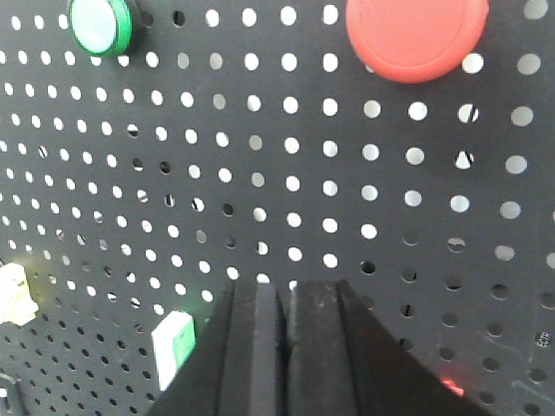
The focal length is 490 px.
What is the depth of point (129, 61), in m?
0.222
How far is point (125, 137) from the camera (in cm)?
23.8
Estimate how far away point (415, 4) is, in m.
0.145
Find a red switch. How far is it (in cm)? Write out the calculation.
Position in the image: (416, 14)
Edge pixels: (346, 22), (484, 22)
Span in pixels = 484 − 346 = 138 px
Real span ≈ 4.0 cm
Depth = focal length × real span / span in pixels = 490 × 4.0 / 138 = 14.2 cm
